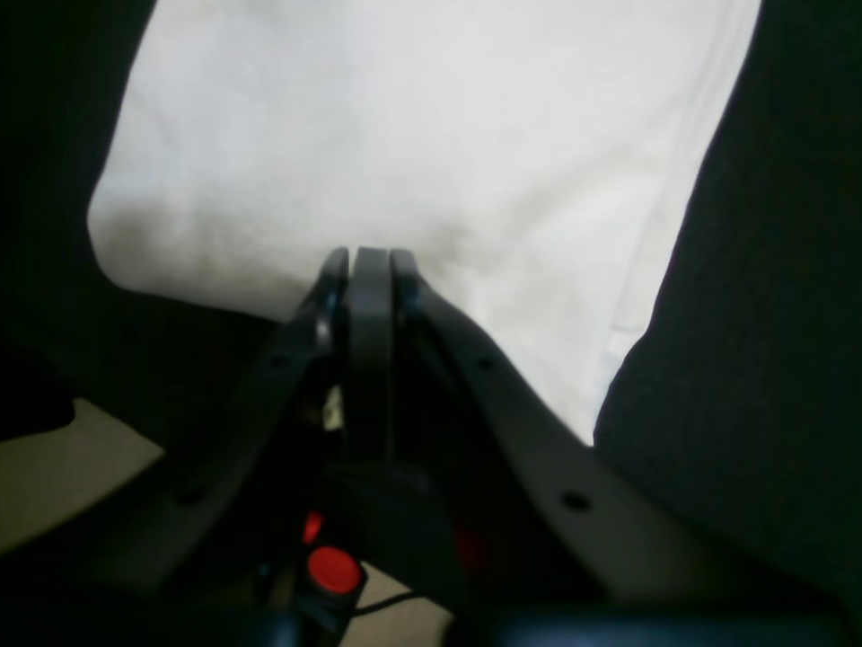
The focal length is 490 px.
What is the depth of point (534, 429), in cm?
6.7
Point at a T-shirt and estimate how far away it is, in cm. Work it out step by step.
Pixel: (433, 135)
Edges: (142, 43), (681, 224)
Size in pixels = sqrt((681 - 142)^2 + (224 - 43)^2) = 569 px
True size: about 21.9 cm
Distance from the camera = focal length * true size / size in pixels = 490 * 21.9 / 569 = 18.9 cm
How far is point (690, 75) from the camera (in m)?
0.16
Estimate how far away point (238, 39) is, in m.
0.19
